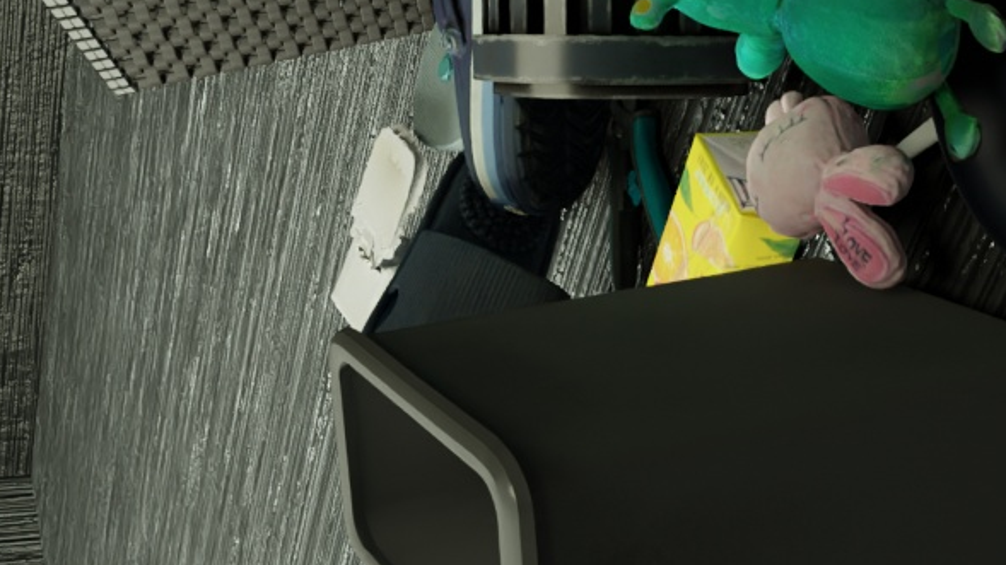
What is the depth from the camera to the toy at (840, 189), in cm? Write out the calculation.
Edges: (746, 161), (905, 258)
Actual size across the line of sight ≈ 7.7 cm
Apparent size = √((905 - 746)² + (258 - 161)²) = 186 px
Focal length ≈ 1570 px
Depth = focal length × actual size / apparent size = 1570 × 7.7 / 186 = 65.0 cm
